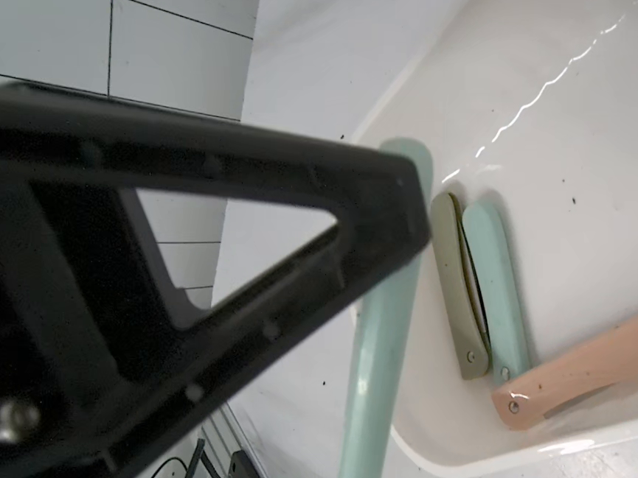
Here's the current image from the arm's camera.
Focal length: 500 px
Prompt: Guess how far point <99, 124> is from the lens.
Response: 80mm

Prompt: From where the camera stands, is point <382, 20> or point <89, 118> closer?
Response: Point <89, 118>

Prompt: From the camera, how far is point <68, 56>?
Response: 538mm

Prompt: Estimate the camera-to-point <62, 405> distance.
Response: 86mm

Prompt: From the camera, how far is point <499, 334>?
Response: 240mm

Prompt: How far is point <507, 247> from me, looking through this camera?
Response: 247mm

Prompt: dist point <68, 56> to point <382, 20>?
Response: 313mm

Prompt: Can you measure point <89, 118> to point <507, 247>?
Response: 211mm

